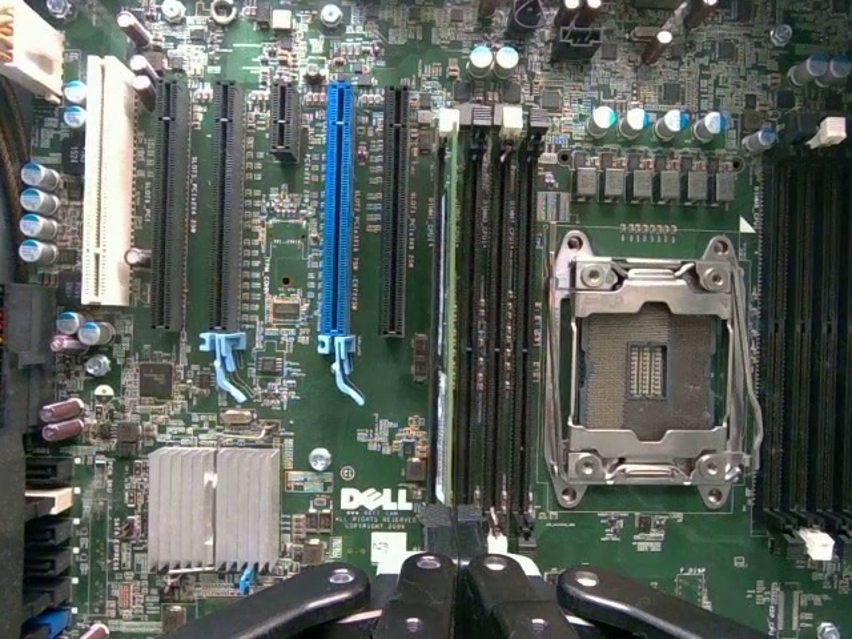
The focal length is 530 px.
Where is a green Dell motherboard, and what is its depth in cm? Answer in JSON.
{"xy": [293, 199], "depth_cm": 19.6}
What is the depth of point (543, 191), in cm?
19.8
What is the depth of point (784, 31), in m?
0.200
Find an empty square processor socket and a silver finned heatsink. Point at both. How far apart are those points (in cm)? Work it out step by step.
Empty square processor socket: at (648, 366), depth ≈ 19.6 cm
Silver finned heatsink: at (213, 507), depth ≈ 18.7 cm
Difference across the image ≈ 16.8 cm
Depth difference = 19.6 - 18.7 = 0.9 cm
Straight-line distance = sqrt(difference across the image^2 + depth difference^2) = sqrt(16.8^2 + 0.9^2) = 16.8 cm
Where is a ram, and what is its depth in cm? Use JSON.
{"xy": [445, 332], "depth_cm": 18.0}
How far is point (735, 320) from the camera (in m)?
0.198
